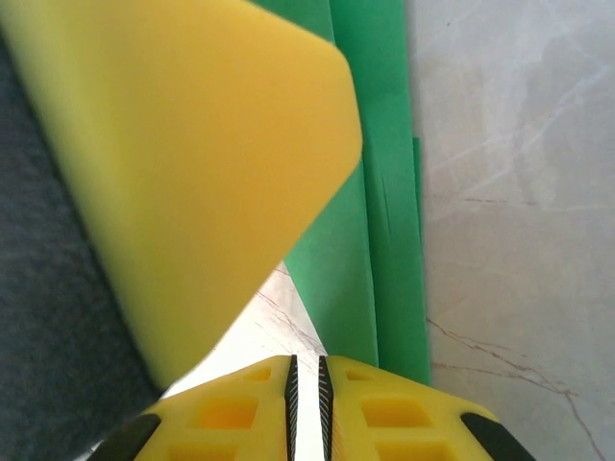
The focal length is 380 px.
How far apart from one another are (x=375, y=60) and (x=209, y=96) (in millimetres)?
49

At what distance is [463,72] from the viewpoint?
64mm

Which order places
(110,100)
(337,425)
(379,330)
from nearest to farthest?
(110,100)
(337,425)
(379,330)

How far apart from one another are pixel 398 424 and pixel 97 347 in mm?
59

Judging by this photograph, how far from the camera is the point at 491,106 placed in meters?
0.063

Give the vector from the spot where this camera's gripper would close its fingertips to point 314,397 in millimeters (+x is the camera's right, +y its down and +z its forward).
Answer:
(2, 12, 15)

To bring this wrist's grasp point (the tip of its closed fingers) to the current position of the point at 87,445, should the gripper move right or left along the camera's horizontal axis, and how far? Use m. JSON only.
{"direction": "left", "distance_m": 0.019}

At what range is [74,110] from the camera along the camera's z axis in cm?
2.4

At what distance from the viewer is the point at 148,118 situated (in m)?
0.026

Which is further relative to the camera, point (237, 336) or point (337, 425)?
point (237, 336)

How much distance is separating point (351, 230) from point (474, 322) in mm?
30

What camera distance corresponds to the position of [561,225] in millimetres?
61

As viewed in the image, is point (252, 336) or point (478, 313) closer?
point (478, 313)

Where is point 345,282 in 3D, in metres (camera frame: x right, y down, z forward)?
(0.009, 0.011, 0.084)

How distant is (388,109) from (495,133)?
1.9 centimetres

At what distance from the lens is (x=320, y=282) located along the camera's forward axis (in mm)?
87

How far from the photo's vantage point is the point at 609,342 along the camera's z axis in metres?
0.062

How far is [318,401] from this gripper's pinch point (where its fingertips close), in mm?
20

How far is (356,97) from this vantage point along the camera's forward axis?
7.2 cm

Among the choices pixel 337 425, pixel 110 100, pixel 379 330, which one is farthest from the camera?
pixel 379 330

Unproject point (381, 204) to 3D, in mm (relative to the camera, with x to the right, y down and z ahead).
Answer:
(16, -6, 75)

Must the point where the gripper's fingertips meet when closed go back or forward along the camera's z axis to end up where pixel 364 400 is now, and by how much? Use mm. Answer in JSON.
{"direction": "back", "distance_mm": 25}

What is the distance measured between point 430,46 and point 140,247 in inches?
2.43

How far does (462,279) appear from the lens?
0.241 ft

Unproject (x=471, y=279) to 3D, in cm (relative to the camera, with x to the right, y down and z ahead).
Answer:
(3.3, 0.9, 7.3)

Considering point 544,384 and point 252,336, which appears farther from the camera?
point 252,336
